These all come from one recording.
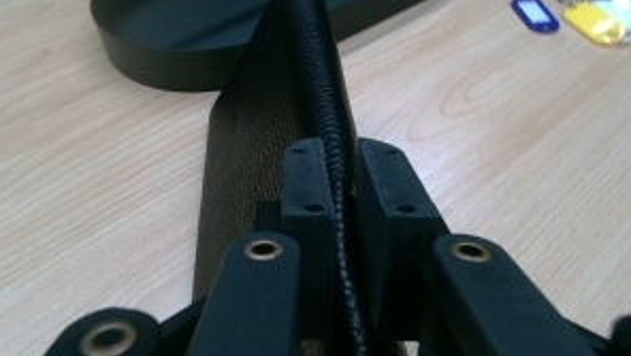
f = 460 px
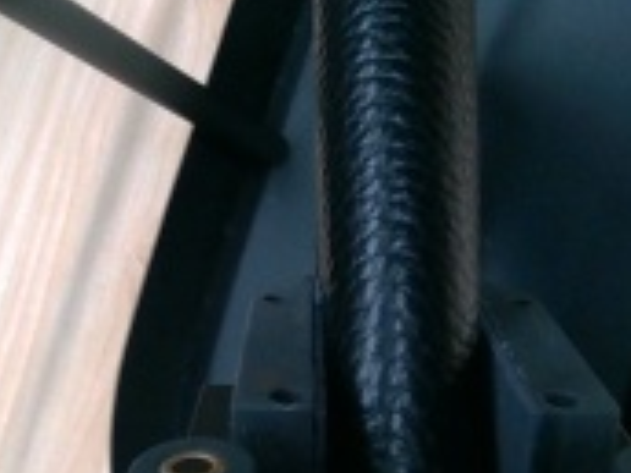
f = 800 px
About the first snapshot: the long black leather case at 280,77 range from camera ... 0.166 metres
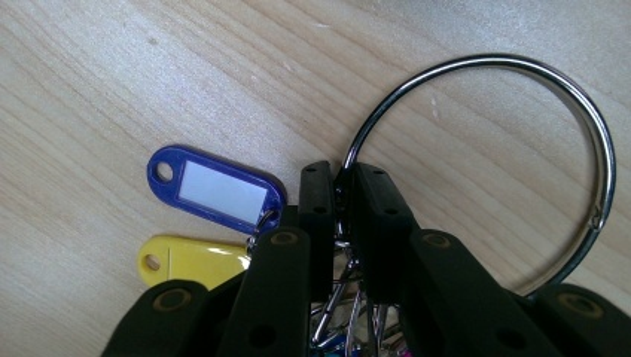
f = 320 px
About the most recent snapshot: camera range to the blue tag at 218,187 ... 0.108 metres
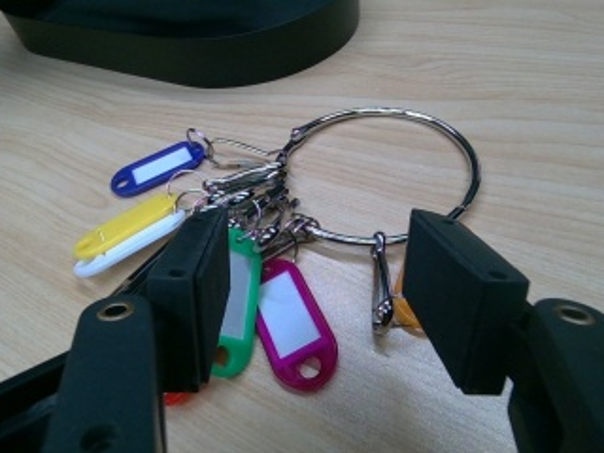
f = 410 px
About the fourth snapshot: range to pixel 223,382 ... 0.129 metres
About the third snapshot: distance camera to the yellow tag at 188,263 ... 0.118 metres
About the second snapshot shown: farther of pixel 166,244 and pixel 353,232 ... pixel 166,244
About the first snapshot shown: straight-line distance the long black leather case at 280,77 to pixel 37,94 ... 0.194 metres
